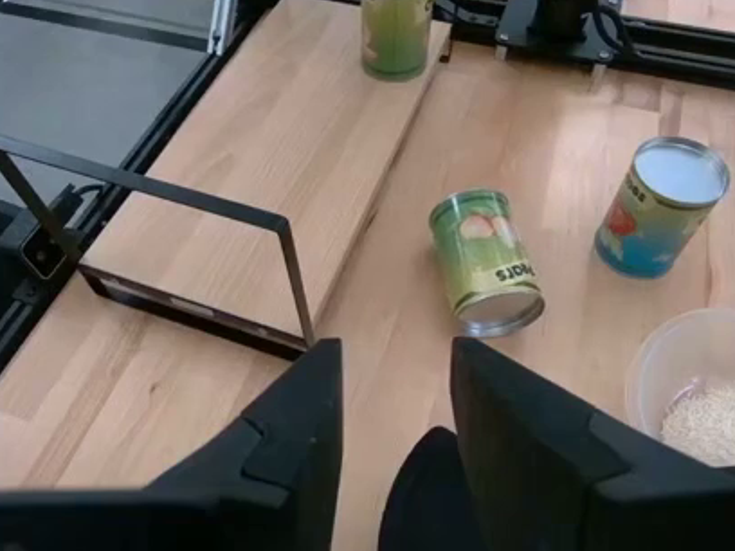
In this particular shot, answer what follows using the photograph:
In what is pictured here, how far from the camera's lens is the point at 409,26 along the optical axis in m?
0.529

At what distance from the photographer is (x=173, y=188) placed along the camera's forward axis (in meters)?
0.315

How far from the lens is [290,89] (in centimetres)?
56.5

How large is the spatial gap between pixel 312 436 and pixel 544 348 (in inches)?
16.55

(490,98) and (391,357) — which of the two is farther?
(490,98)

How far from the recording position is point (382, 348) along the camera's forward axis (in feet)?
1.511

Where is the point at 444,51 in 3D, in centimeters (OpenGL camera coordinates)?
(8.7, 25.6, -66.6)

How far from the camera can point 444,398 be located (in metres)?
0.437

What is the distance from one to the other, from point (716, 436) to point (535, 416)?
0.406 m

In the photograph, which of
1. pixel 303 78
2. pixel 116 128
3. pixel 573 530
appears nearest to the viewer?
pixel 573 530

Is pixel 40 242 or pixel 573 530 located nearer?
pixel 573 530

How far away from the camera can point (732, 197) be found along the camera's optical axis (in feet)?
1.790

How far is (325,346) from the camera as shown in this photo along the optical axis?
3.92 inches

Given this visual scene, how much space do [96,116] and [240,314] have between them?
1643 mm

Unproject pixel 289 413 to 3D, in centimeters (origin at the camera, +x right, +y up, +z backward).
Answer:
(-1.0, -1.7, -7.3)

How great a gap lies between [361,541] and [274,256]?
0.213 meters

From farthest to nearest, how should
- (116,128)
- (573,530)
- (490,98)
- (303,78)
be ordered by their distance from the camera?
(116,128), (490,98), (303,78), (573,530)

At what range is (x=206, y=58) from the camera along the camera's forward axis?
2.150 feet

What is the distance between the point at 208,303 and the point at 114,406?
0.348 ft

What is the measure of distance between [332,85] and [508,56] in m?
0.223

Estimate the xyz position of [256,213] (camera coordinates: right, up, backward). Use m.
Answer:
(-0.058, 0.033, -0.304)

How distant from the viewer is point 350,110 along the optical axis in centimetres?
54.8
